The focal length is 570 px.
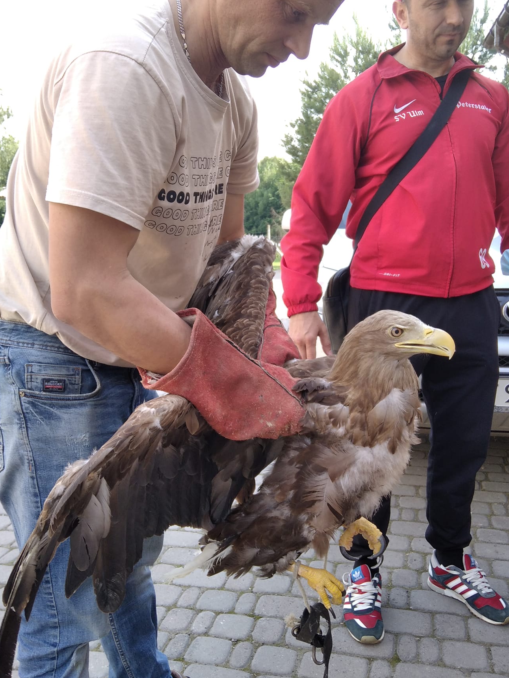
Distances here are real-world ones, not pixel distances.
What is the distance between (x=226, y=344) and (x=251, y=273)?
93 centimetres

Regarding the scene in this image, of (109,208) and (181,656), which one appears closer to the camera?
(109,208)

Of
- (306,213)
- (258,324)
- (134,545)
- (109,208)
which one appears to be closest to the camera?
(109,208)

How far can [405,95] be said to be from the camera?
9.58ft

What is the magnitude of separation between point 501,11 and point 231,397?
12.5 metres

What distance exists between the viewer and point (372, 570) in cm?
340

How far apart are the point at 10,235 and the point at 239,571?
1.57 meters

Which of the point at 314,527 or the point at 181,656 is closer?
the point at 314,527

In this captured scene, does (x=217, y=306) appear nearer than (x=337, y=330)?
Yes

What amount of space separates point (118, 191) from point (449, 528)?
2817 millimetres

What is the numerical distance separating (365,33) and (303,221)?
3674 cm

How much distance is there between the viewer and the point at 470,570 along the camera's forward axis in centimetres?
343

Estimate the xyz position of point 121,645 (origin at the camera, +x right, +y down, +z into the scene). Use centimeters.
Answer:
(-54, 125, 232)

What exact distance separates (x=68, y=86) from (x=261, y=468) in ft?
4.99

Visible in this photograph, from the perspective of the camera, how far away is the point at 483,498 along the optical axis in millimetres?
4708

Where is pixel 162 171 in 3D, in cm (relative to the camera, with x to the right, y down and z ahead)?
(-26, -47, 159)

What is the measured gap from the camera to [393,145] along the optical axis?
9.48 feet

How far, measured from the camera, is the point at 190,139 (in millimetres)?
1743

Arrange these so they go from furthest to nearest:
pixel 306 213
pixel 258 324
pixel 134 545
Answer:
pixel 306 213, pixel 258 324, pixel 134 545

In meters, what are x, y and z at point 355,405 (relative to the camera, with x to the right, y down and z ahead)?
(0.42, 0.28, 2.36)

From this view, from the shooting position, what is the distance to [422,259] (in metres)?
2.85

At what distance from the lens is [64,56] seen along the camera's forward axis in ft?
4.88

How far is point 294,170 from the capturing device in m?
37.2
